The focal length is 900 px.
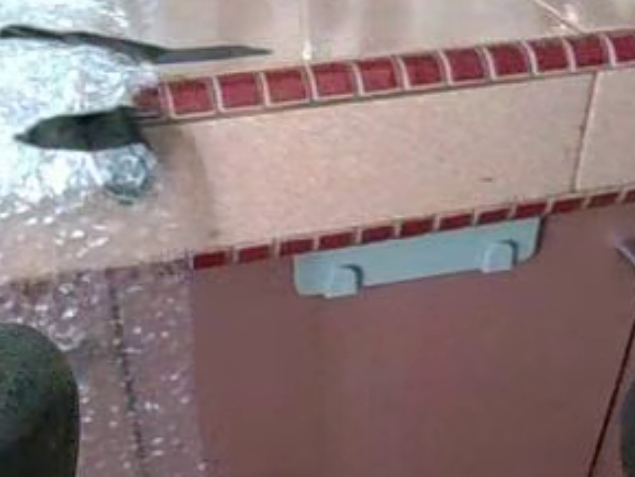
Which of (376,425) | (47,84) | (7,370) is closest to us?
(7,370)

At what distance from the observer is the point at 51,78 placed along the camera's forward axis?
0.341 meters

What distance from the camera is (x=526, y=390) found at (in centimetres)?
59.9

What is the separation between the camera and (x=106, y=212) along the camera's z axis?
1.153 feet

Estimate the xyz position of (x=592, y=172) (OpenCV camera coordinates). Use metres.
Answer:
(0.133, -0.031, 0.443)

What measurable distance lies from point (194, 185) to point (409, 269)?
170mm

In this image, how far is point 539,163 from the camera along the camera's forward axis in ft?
1.413

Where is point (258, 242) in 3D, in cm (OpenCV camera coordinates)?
(-2.6, 0.3, 40.4)

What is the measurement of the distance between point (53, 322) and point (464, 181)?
195 millimetres

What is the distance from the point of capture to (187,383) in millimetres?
423

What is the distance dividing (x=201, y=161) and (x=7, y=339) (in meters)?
0.280

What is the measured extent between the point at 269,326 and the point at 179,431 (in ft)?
0.285

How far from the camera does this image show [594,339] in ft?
1.934

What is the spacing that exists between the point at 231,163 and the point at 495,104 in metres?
0.120

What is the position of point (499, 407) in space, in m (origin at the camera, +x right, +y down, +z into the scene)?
(0.124, 0.115, 0.599)

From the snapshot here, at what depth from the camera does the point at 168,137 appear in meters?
0.360

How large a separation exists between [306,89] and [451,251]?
0.166 meters

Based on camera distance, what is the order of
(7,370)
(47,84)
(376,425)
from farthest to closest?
(376,425) > (47,84) > (7,370)

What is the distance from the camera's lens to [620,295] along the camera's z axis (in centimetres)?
57.3

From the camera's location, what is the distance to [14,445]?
0.260 feet

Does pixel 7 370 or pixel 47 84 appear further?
pixel 47 84
